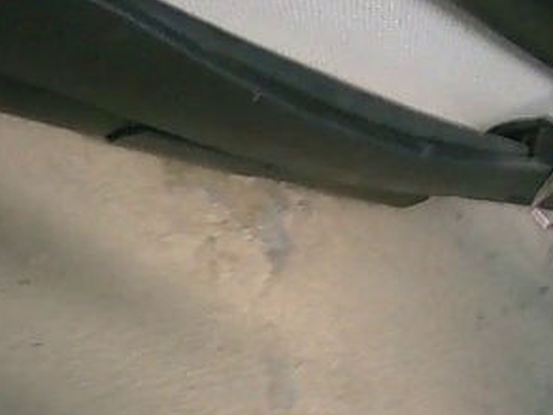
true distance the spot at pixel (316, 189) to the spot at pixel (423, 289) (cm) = 5.4
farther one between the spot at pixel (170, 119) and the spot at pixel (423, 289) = spot at pixel (423, 289)
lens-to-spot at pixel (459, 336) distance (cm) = 25.1
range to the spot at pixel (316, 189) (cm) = 22.7
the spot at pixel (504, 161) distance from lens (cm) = 16.0
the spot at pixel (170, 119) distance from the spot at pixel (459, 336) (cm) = 16.3
